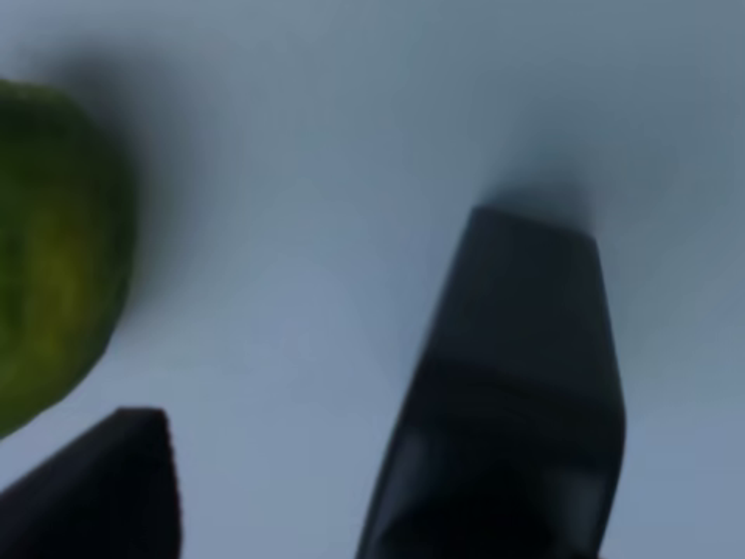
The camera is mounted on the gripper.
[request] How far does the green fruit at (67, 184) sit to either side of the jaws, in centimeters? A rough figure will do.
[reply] left: 10 cm
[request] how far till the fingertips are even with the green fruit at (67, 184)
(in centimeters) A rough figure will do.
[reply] about 9 cm
